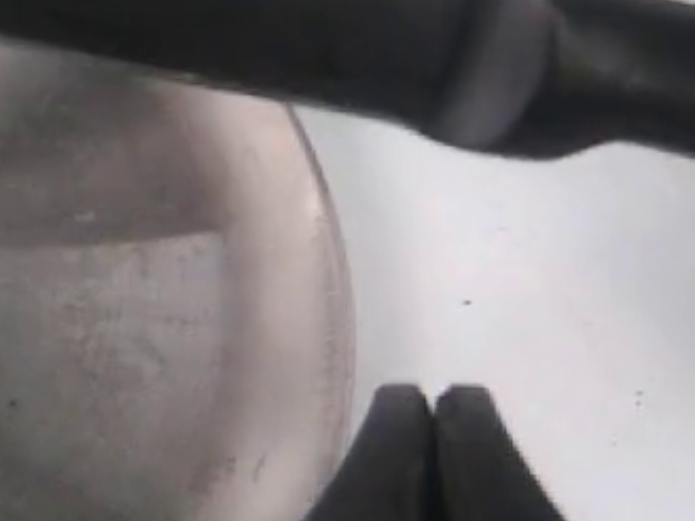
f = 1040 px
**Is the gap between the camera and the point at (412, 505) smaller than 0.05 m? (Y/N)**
N.

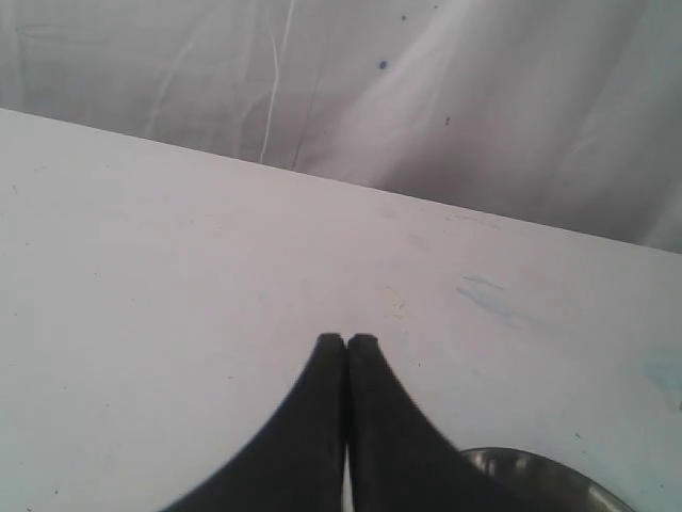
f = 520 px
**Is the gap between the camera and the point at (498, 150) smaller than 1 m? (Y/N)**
Y.

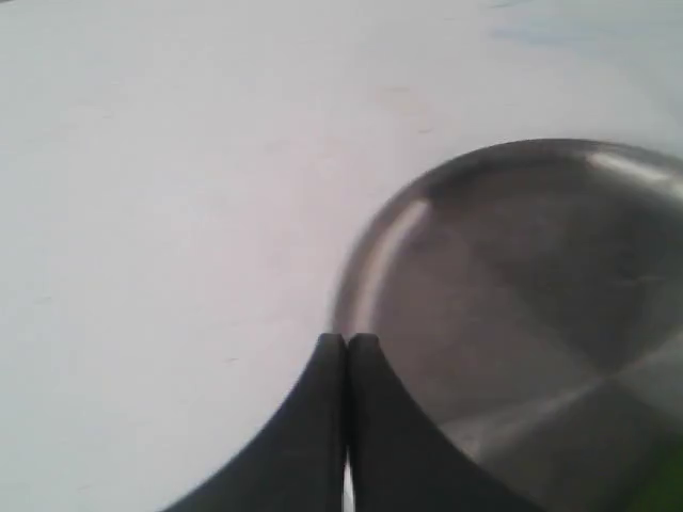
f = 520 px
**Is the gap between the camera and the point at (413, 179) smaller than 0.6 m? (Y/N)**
Y.

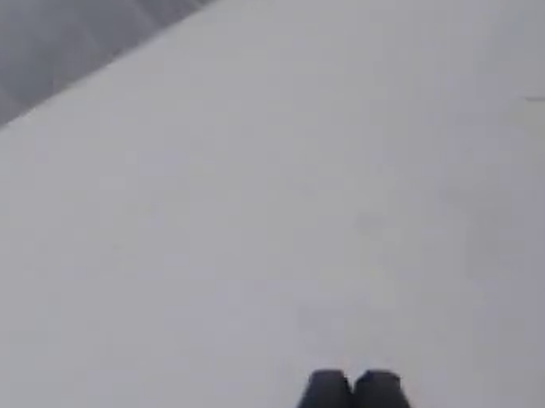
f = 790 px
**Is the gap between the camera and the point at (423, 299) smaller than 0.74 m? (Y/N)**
Y.

